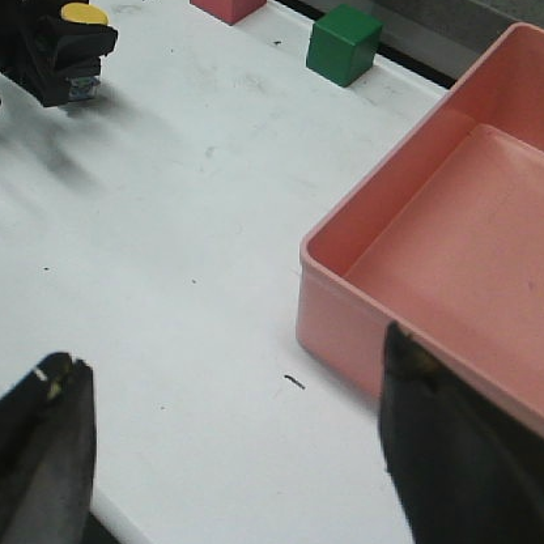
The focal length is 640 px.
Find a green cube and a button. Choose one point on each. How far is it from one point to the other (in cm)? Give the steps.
Green cube: pixel (345, 37), depth ≈ 58.7 cm
Button: pixel (75, 12), depth ≈ 50.2 cm
Difference across the image ≈ 22.7 cm
Depth difference = 58.7 − 50.2 = 8.5 cm
Straight-line distance = √(difference across the image² + depth difference²) = √(22.7² + 8.5²) = 24.2 cm
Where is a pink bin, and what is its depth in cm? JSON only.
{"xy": [491, 237], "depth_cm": 50.5}
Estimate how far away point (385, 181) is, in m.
0.434
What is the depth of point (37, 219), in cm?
49.6
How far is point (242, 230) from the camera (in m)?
0.501
